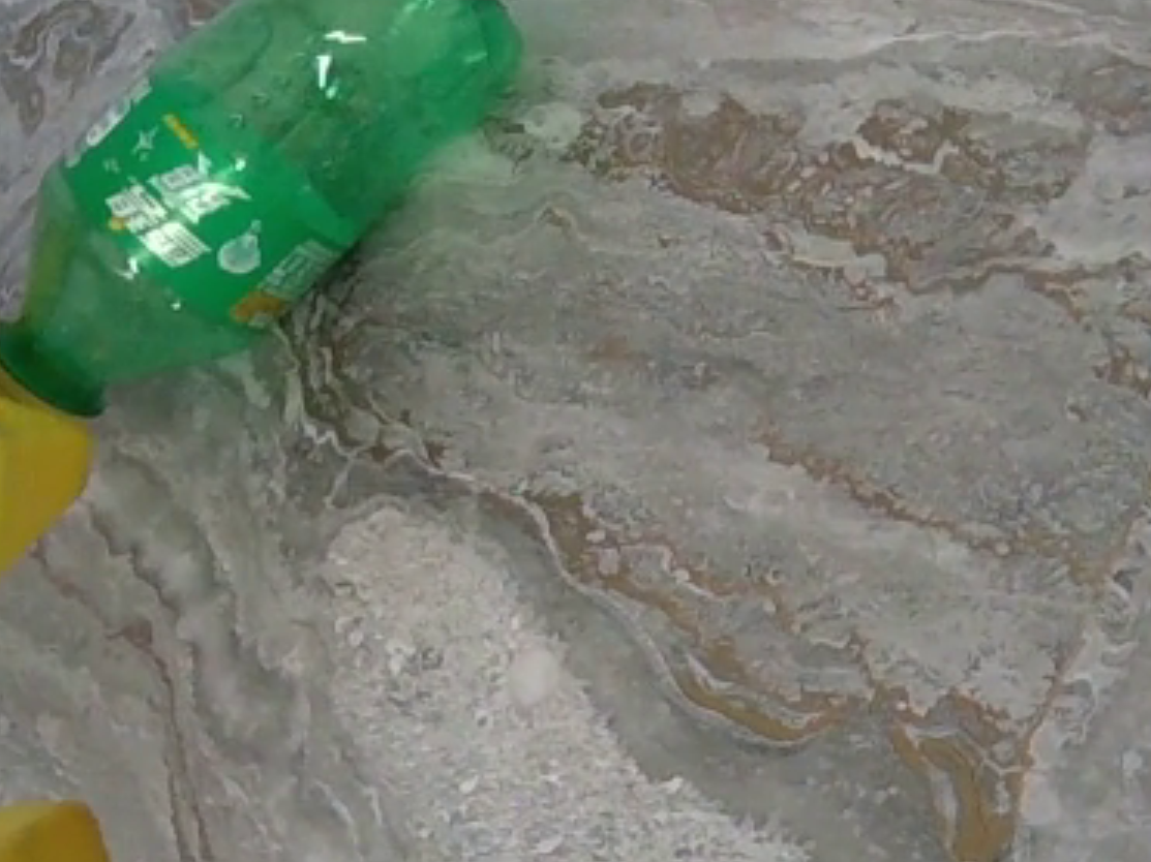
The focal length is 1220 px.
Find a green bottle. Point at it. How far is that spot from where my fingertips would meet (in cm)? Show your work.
Where the fingertips would meet: pixel (712, 856), depth ≈ 9.3 cm
Green bottle: pixel (277, 131), depth ≈ 26.9 cm
Ahead = object depth - fingertip depth = 26.9 - 9.3 = 17.6 cm
Right of the fingertips ≈ -9.5 cm
Down from the fingertips ≈ -9.5 cm
Total distance = sqrt(ahead^2 + right^2 + down^2) = sqrt(17.6^2 + (-9.5)^2 + (-9.5)^2) = 22.1 cm
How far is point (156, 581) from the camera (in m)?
0.30
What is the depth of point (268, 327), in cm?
29.9
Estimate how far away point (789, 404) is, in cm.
25.6
